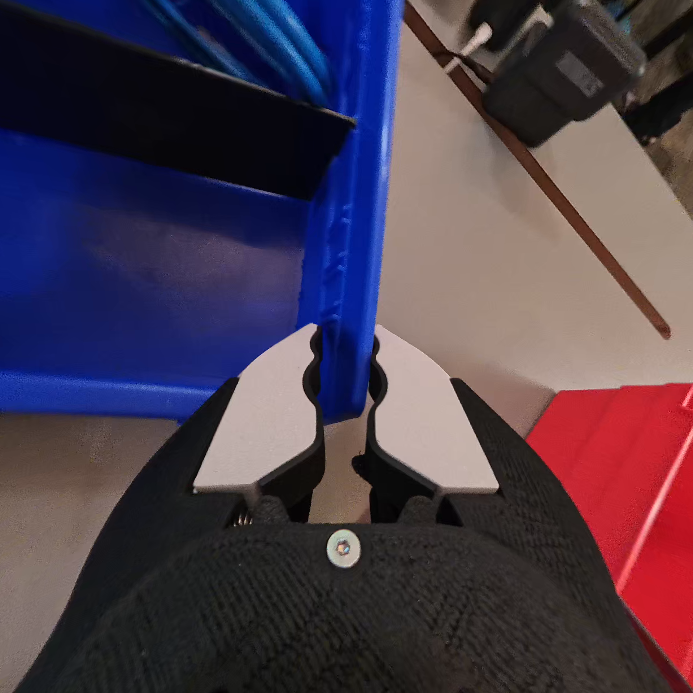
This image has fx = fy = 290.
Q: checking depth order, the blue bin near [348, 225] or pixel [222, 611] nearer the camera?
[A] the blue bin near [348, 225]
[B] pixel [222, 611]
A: B
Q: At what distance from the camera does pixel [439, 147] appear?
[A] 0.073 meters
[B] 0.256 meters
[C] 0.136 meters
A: B
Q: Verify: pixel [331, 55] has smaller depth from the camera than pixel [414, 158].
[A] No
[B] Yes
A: B
